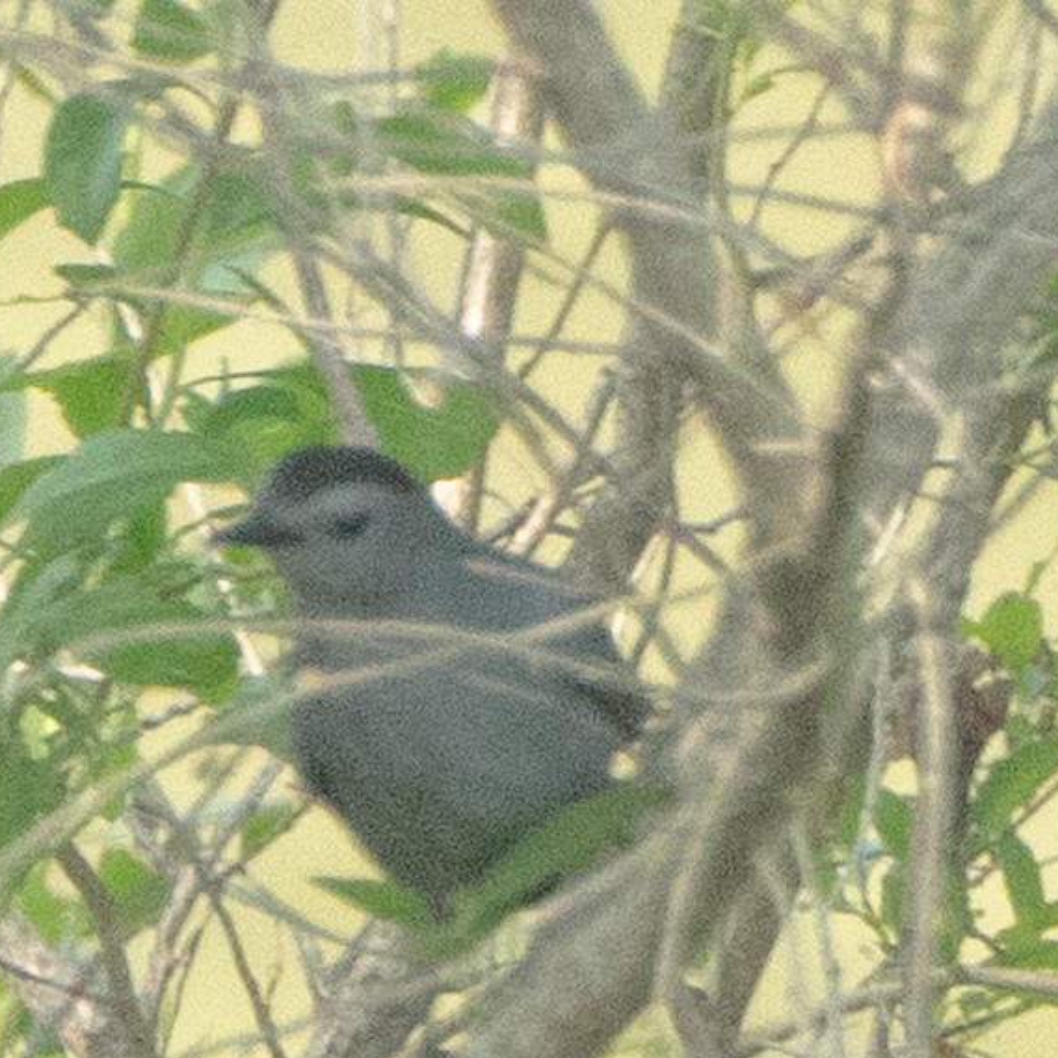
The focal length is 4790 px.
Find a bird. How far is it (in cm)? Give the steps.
Pixel: (434, 672)
Opposite edges: (292, 454), (532, 828)
Size in the image = √((532 - 292)² + (828 - 454)²) = 444 px
Real size ≈ 9.4 cm
Depth = focal length × real size / size in the image = 4790 × 9.4 / 444 = 101.4 cm
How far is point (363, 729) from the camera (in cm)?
102.3
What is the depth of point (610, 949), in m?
0.677
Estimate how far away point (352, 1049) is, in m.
0.979
